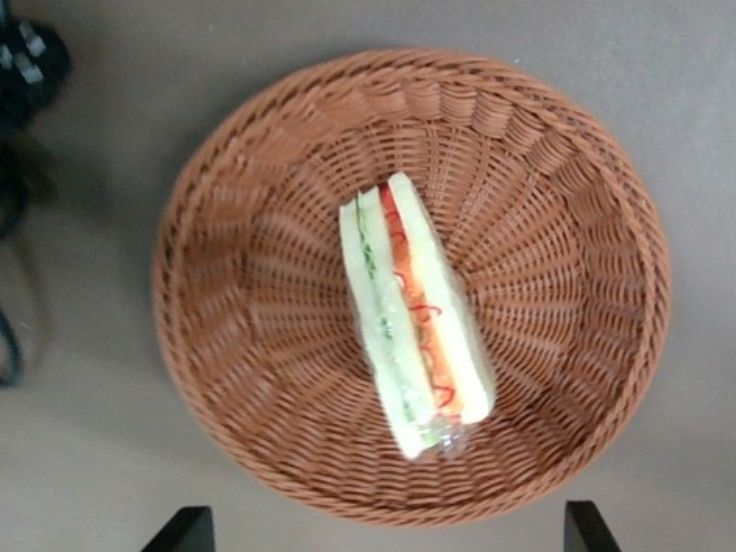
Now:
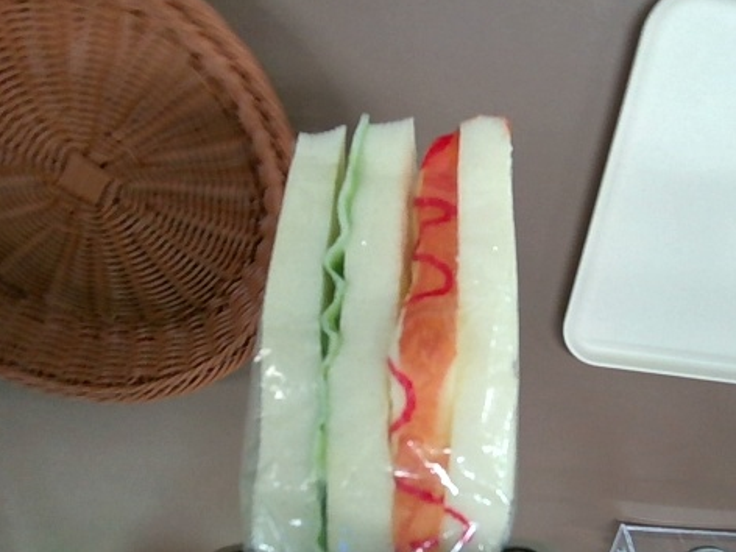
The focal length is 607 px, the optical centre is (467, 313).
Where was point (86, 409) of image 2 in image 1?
[270, 510]
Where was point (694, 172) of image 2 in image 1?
out of view
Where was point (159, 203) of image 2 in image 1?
hidden
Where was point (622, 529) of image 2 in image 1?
out of view
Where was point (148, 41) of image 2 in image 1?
[543, 208]
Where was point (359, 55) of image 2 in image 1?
[701, 262]
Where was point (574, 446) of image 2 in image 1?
out of view
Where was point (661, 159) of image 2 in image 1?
out of view
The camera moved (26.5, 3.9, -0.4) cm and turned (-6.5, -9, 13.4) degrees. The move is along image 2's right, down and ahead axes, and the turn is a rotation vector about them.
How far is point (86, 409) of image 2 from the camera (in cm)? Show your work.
Same point in image 1: (270, 510)
Lens distortion: small
Without the rotation = (270, 510) rotated by (6.5, 9, -13.4) degrees = (414, 459)
Shift in x = 414 − 86 = 328 px
Pixels from centre = 414 − 467 = -53 px
Depth = (focal length × move right − pixels from centre × move ahead) ÷ shift = (607 × 26.5 − (-53) × (-0.4)) ÷ 328 = (16085.5 − 21.2) ÷ 328 = 16064.3 ÷ 328 = 49.0 cm
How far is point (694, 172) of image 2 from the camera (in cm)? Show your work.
Same point in image 1: out of view, so can't triangulate
Depth ≈ 40.6 cm
